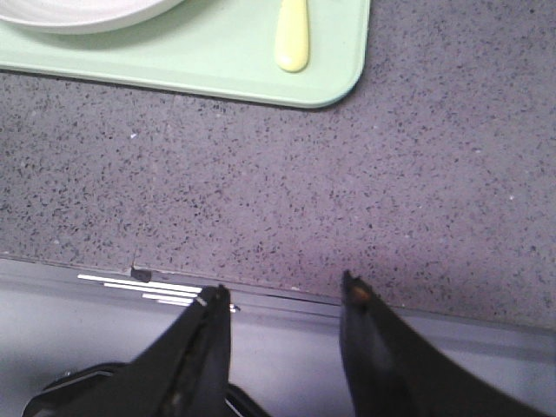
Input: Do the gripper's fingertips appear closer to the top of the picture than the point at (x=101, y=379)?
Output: yes
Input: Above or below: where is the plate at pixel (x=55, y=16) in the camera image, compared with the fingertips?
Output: above
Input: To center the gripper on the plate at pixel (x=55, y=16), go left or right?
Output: left
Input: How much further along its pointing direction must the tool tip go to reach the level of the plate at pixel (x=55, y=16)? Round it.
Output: 23 cm
